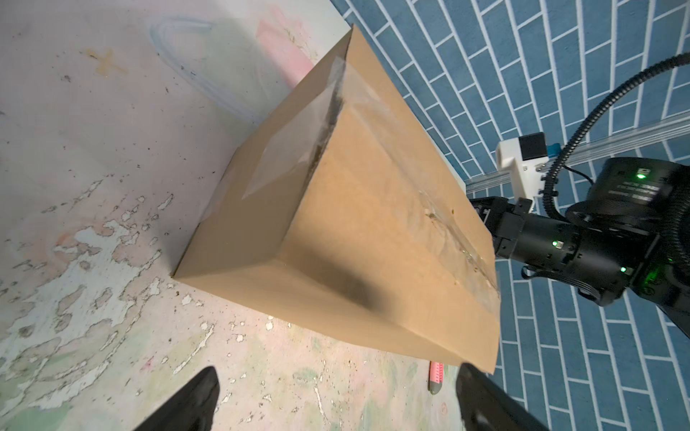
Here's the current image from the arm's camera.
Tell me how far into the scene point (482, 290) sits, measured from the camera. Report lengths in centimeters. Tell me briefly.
Roughly 20.5cm from the viewpoint.
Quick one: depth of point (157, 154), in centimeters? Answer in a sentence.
The depth is 20.6cm.
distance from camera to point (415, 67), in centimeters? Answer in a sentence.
I'd estimate 53.8cm.
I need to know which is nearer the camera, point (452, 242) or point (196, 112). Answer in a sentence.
The nearer one is point (452, 242).
